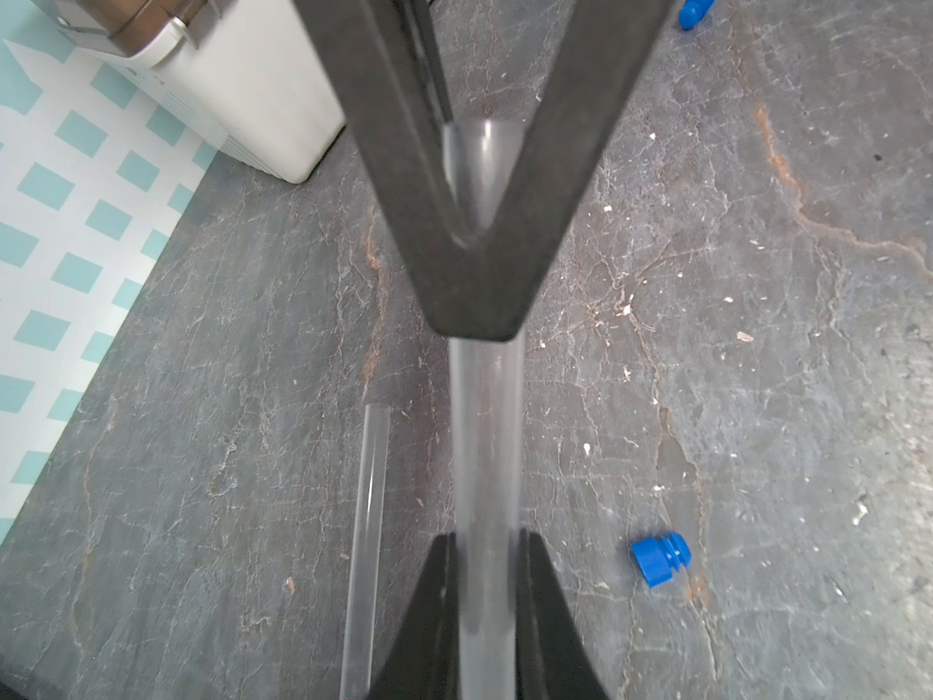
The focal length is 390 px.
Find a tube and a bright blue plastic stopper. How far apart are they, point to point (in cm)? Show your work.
Tube: at (375, 426), depth ≈ 24.5 cm
Bright blue plastic stopper: at (661, 554), depth ≈ 15.6 cm
Difference in the image plane ≈ 14.1 cm
Depth difference = 24.5 - 15.6 = 8.9 cm
Distance = √(difference in the image plane² + depth difference²) = √(14.1² + 8.9²) = 16.7 cm
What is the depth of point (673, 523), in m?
0.170
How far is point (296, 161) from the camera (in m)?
0.348
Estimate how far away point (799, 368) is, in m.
0.173
